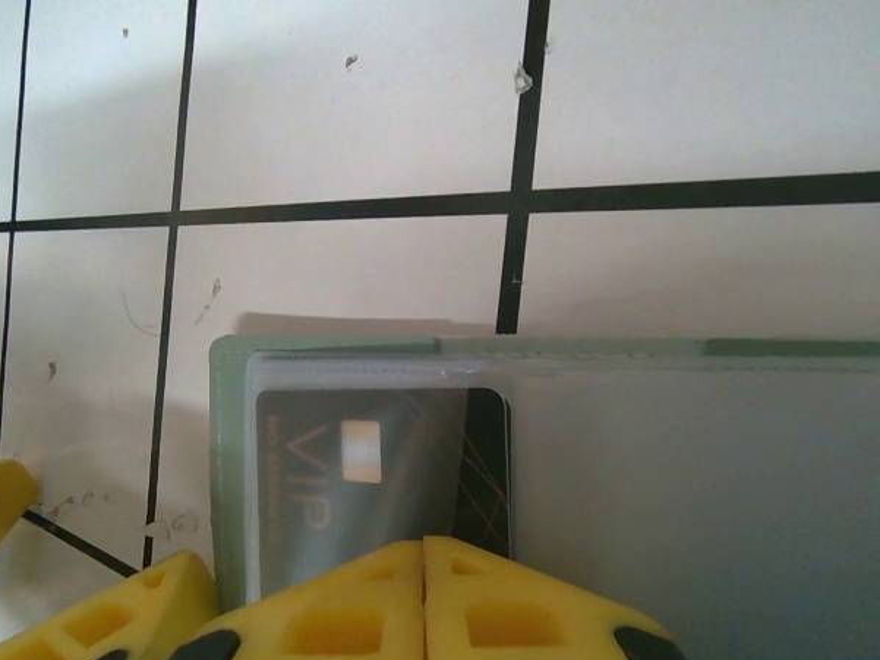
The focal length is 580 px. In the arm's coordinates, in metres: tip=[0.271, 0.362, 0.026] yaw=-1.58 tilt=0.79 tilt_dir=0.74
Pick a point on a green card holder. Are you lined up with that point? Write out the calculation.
Green card holder: at (675, 483)
Going straight down, the gripper lands at: (464, 553)
Error right in the image ≈ 0.037 m
Error up in the image ≈ 0.014 m
Image right, in the arm's axes = (cos(yaw), sin(yaw)) = (cos(-1.58), sin(-1.58)) = (-0.009, -1.000)
Image up, in the arm's axes = (-sin(yaw), cos(yaw)) = (1.000, -0.009)
Move = error right * image right + error up * image up = 0.037 * (-0.009, -1.000) + 0.014 * (1.000, -0.009) = (0.014, -0.037) m
Target = tip + move = (0.271, 0.362) + (0.014, -0.037) = (0.285, 0.325) m
Distance to move = sqrt(0.014^2 + (-0.037)^2) = 0.040 m
Lined up (within 0.02 m)? 0.040 >= 0.02, so no
